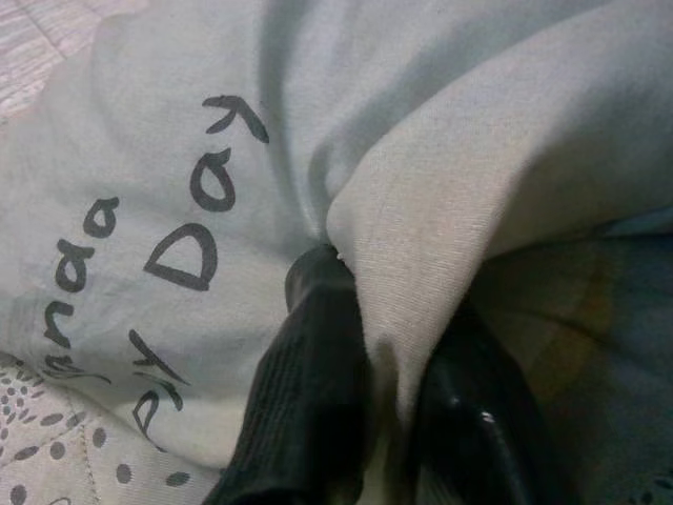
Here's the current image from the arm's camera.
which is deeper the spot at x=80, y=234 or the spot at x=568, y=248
The spot at x=80, y=234

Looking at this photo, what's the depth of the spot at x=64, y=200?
11.9 cm

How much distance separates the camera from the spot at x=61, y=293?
11.6 cm

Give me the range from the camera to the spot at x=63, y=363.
13.4 cm

